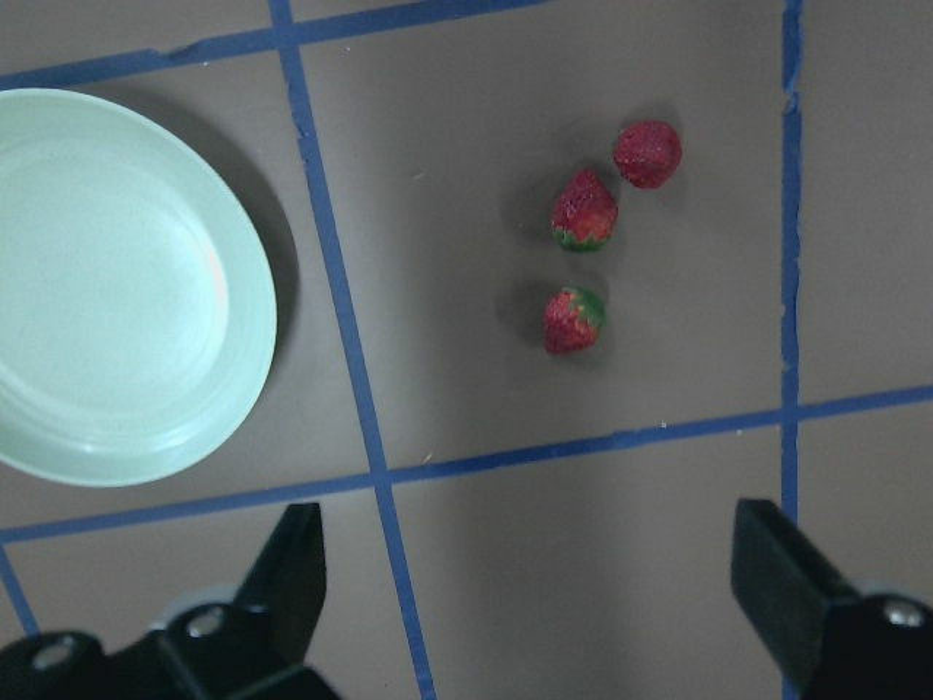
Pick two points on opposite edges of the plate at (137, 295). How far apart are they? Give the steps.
Real span ≈ 18.7 cm
Edge pixels: (137, 114), (137, 481)
Span in the image = 481 - 114 = 367 px
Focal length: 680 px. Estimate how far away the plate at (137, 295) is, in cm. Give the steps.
Depth = focal length · real span / span in the image = 680 · 18.7 / 367 = 34.6 cm
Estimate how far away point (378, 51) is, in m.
0.321
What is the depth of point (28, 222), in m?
0.335
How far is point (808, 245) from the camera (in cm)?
35.6
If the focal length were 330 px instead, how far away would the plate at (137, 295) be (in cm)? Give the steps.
Depth = focal length · real span / span in the image = 330 · 18.7 / 367 = 16.8 cm
